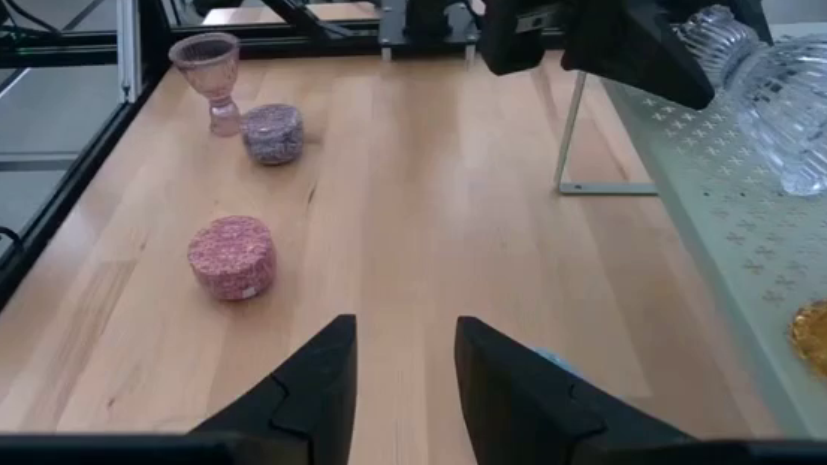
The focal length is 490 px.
Hey, quick question: would the mauve patterned holder located at (272, 132) be narrow enough for the gripper if the fingers open to 30 millimeters?
1) No
2) Yes
-> 1) No
In the image, should the pink fluted goblet holder located at (204, 56) move up or down to reach the mauve patterned holder located at (272, 132)?
1) down
2) up
-> 1) down
